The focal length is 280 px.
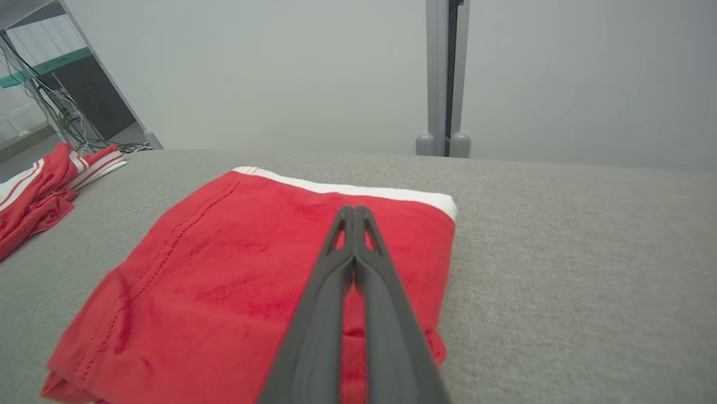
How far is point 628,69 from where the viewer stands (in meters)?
0.382

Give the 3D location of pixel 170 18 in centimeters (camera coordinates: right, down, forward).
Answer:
(-42.3, -41.0, 60.5)

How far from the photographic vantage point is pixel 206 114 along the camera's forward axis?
773 mm

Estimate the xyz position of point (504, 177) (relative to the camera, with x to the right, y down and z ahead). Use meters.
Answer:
(0.140, -0.020, 0.255)

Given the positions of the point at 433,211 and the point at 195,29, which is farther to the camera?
the point at 195,29

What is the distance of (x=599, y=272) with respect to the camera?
160 millimetres

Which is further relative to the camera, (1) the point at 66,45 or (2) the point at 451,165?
(1) the point at 66,45

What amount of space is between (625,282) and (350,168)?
242 millimetres

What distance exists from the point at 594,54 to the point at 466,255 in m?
0.427

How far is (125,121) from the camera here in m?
1.764

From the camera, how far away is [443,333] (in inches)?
5.81

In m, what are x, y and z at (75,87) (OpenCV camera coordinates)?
(-1.596, -0.630, 1.480)

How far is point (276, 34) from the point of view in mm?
542

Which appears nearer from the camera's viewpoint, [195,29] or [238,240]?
[238,240]

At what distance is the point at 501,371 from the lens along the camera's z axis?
13.0cm

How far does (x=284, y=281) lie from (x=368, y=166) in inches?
7.62

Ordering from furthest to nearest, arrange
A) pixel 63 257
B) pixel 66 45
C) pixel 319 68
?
pixel 66 45, pixel 319 68, pixel 63 257

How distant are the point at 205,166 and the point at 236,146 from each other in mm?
478

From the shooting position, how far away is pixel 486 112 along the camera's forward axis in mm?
501

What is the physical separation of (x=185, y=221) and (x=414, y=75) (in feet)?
1.518

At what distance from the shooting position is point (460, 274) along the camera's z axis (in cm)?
17.4

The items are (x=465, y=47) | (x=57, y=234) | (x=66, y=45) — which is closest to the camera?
(x=57, y=234)

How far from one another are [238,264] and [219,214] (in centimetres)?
4.0
